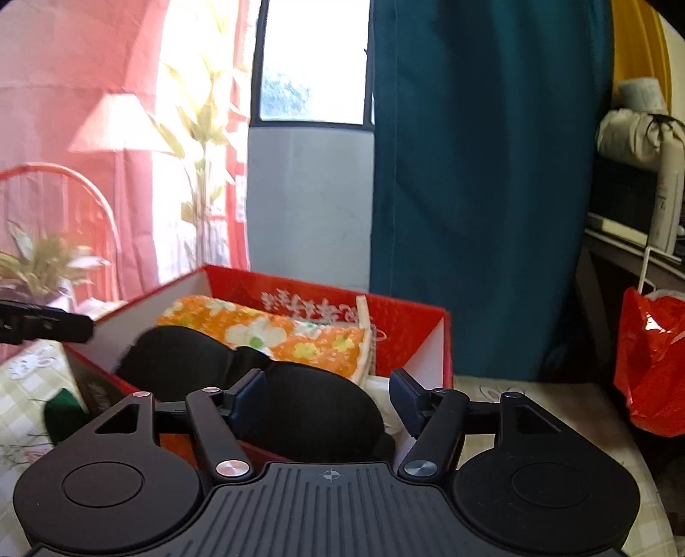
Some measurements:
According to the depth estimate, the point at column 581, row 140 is 243 mm from the camera.
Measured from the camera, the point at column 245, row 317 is 290 mm away.
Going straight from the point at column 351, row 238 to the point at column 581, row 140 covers 1751 mm.
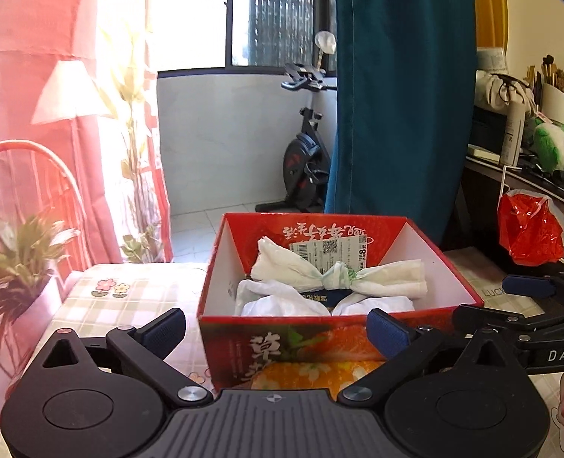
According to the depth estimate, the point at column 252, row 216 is 426 mm from the camera.
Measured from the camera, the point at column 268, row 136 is 1987 mm away.
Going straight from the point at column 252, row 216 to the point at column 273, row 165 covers 1734 mm.
